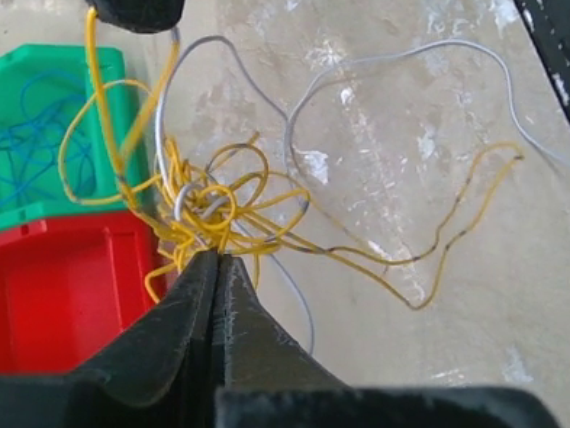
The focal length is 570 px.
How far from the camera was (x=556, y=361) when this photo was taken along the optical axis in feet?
1.002

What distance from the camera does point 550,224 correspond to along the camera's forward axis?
1.013 ft

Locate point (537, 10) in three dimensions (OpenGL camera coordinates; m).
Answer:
(0.139, 0.112, -0.312)

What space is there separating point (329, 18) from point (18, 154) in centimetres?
28.7

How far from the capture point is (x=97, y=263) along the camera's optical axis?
0.426 m

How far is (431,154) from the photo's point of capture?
0.335 meters

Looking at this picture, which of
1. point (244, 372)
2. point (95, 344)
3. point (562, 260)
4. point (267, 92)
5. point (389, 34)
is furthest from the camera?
point (95, 344)

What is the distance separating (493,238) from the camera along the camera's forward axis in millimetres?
320

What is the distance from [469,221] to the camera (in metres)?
0.325

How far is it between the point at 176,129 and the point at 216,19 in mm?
85

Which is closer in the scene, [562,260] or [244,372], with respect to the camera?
[244,372]

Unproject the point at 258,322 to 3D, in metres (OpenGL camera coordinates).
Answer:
(-0.005, -0.019, -0.100)

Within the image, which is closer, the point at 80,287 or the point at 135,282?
the point at 135,282

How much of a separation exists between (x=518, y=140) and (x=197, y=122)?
0.210 metres

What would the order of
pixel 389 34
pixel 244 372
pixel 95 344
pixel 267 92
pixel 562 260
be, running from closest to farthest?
pixel 244 372 → pixel 562 260 → pixel 389 34 → pixel 267 92 → pixel 95 344

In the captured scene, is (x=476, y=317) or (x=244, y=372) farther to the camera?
(x=476, y=317)

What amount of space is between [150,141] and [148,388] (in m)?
0.363

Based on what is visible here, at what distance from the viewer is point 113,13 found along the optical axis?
0.089m

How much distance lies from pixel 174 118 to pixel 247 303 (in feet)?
1.050

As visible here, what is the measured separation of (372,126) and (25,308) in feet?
1.028

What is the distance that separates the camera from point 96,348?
0.421 metres

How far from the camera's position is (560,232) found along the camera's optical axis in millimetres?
306

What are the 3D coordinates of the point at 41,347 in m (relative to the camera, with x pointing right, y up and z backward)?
(-0.194, -0.106, -0.444)
